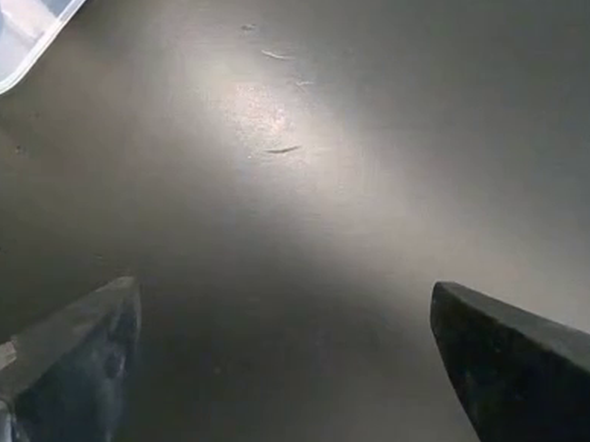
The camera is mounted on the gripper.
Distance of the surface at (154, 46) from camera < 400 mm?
yes
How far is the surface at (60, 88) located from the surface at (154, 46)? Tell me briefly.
Looks like 43 mm.
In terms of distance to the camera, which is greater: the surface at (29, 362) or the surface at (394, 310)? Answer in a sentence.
That's the surface at (394, 310).
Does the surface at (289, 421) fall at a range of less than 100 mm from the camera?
no
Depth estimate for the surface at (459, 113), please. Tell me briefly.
Approximately 202 mm.
